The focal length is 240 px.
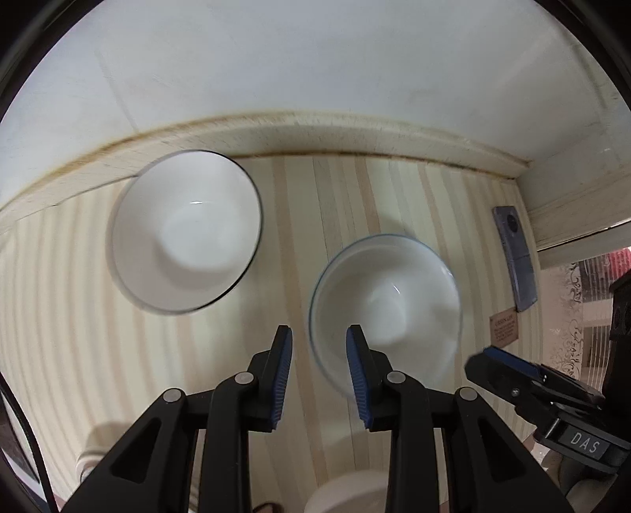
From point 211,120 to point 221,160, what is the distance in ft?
0.220

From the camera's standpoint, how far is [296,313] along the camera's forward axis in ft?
0.654

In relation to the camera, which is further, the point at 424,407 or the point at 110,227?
the point at 110,227

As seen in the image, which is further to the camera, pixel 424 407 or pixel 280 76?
pixel 280 76

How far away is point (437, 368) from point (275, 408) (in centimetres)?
11.5

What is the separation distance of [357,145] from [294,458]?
32.0 centimetres

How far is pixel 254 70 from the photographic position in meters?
0.135

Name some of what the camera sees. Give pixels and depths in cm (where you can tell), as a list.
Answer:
- blue-rimmed bowl [384,306]: 16.9 cm
- small brown card [504,328]: 24.9 cm
- dark-rimmed bowl [184,235]: 18.9 cm
- plain white bowl [351,492]
- striped tabletop [79,315]
- phone [517,256]: 27.3 cm

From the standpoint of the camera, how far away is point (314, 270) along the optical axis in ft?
0.686

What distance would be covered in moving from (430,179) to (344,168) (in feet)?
0.370

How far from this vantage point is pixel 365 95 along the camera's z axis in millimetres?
177

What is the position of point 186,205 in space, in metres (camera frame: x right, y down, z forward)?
(-0.117, -0.056, 0.190)

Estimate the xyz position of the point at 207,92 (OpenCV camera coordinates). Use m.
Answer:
(-0.089, -0.143, 0.144)

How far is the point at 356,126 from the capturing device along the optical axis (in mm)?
208

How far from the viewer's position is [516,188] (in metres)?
0.315

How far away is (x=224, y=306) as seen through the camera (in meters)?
0.188

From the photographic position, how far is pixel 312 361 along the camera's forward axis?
7.67 inches

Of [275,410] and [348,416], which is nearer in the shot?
[275,410]
